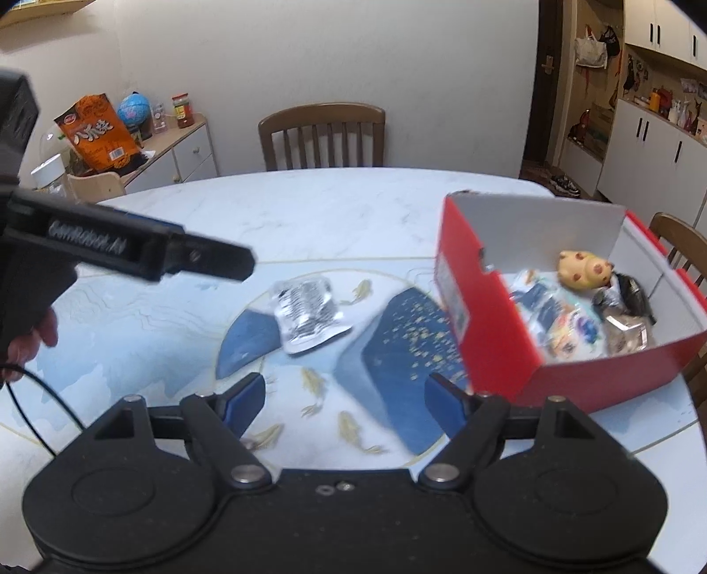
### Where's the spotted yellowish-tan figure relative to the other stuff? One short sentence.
It is inside the container with red sides, on top of some plastic-wrapped items.

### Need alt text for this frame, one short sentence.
A wrist-camera view of a dining table with a silver packet and a red box of small items.

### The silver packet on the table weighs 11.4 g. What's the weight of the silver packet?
11.4 g

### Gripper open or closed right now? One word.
Open

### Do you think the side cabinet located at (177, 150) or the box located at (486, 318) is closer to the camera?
box

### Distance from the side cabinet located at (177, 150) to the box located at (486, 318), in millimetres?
1057

